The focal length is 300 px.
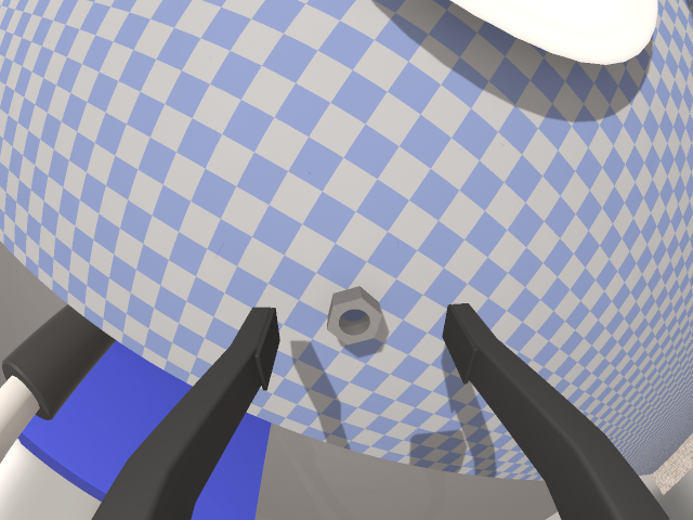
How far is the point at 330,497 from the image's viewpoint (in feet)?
4.877

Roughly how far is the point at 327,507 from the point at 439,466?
1961mm

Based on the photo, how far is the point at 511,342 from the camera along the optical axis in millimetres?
183

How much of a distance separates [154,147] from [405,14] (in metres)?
0.142

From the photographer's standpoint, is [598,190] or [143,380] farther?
[143,380]

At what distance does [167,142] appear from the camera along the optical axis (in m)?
0.129

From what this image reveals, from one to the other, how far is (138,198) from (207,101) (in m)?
0.066

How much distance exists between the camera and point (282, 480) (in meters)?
1.388

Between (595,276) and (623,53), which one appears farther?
(595,276)

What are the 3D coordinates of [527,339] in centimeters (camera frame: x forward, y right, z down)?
(18.3, 12.7, 5.6)

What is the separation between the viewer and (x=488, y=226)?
152 millimetres

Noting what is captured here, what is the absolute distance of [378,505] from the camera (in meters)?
1.561

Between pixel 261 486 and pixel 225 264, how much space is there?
6.283 ft

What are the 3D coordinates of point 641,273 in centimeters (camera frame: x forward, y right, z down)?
(16.9, 24.6, 1.1)

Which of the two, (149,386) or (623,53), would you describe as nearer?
(623,53)

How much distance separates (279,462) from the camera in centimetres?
130.6

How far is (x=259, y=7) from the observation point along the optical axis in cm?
10.6

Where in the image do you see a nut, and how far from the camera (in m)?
(355, 327), 0.164 m
